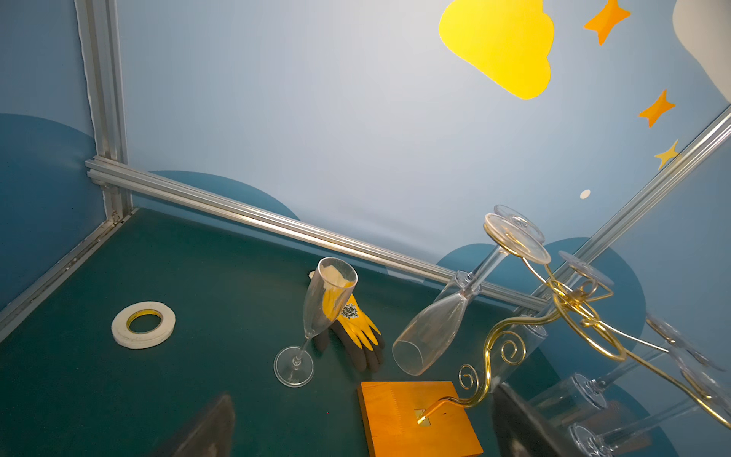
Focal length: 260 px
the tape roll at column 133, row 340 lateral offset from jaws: left by 310mm
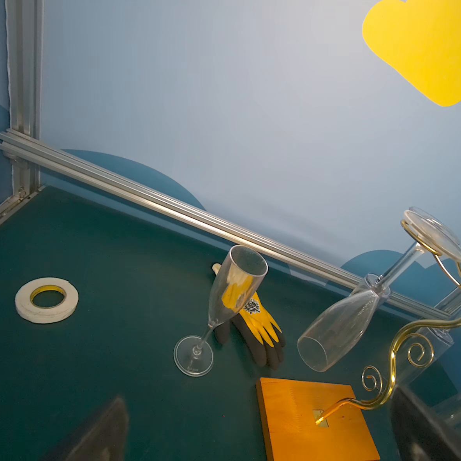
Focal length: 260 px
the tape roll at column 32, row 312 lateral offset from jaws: left by 302mm
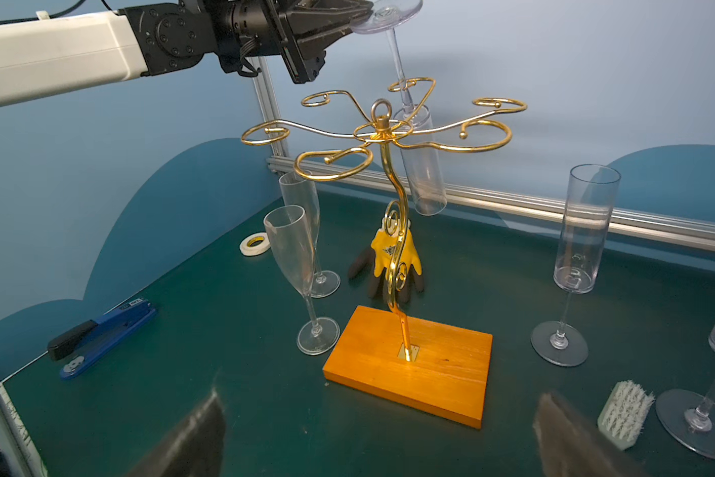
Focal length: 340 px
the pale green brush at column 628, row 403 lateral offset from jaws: right by 293mm
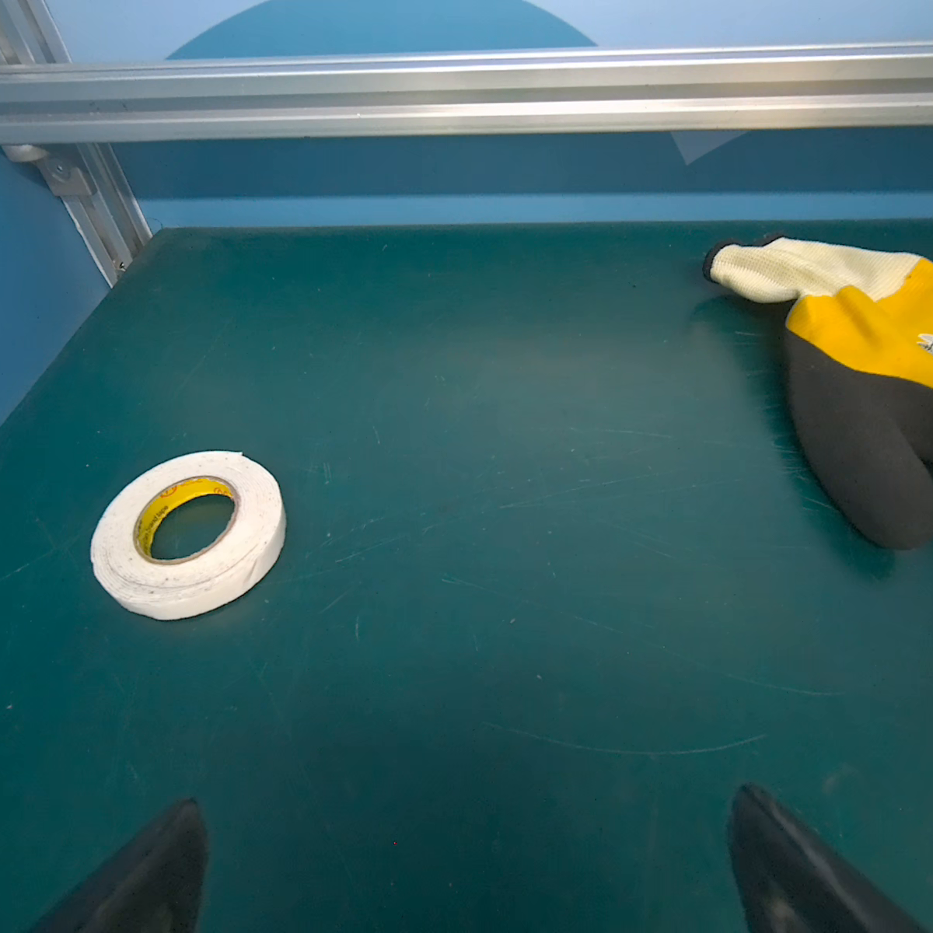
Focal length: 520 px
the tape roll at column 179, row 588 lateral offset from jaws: left by 100mm
